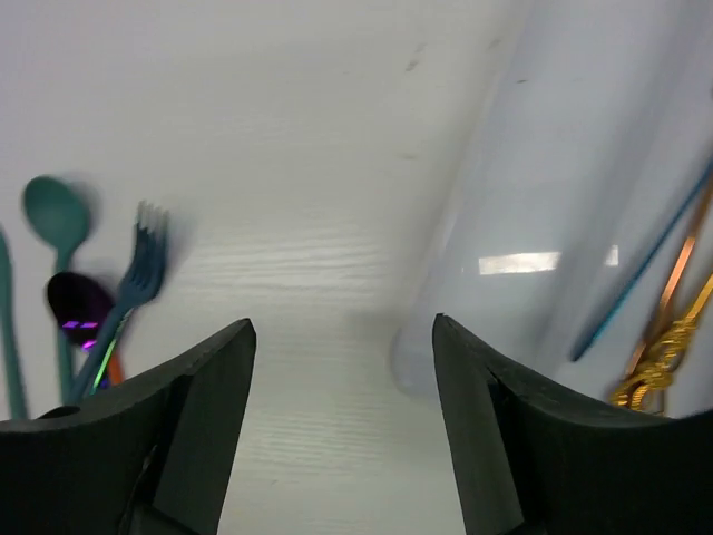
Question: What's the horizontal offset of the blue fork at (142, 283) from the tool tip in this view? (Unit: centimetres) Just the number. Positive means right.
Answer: -12.3

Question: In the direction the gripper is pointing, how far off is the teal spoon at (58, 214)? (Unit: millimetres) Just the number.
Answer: 118

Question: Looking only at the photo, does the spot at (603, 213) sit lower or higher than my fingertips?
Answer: higher

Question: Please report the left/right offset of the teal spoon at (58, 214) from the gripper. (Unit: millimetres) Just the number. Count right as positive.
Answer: -179

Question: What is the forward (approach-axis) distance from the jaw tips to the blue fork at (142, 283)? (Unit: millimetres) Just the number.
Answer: 81

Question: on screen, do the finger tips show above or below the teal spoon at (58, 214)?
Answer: below

